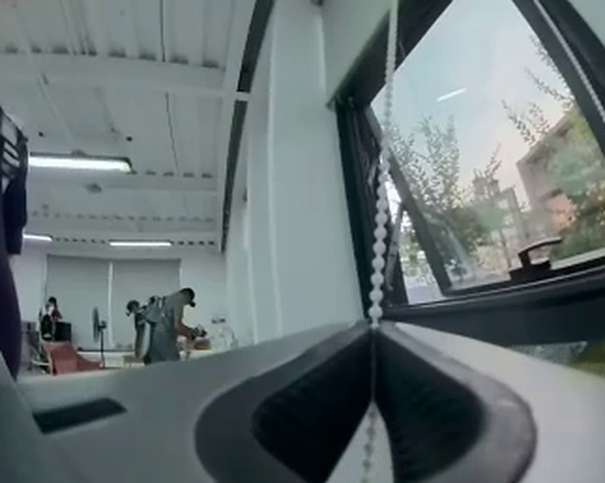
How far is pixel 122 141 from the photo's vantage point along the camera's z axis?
2.77m

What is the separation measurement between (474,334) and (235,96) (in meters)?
2.20

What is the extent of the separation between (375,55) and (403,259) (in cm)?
67.2

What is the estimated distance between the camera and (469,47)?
0.54 metres

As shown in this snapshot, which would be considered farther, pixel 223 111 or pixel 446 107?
pixel 223 111

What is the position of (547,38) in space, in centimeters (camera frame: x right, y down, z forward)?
(35.9, -30.1, 24.6)

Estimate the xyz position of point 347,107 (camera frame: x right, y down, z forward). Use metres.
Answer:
(0.151, -0.491, 0.953)

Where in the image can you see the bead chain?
(381, 210)

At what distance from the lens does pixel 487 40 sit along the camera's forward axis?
478 mm

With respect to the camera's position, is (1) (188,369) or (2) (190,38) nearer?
(1) (188,369)

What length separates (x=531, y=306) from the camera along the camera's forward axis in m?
0.36

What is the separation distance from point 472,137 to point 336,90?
53.2cm

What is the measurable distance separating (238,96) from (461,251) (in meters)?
1.97

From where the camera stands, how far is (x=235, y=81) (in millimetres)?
1871

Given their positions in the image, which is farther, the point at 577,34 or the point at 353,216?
the point at 353,216

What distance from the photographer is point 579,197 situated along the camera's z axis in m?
0.39

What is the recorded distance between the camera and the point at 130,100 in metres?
2.19

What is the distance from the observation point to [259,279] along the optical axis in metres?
1.65
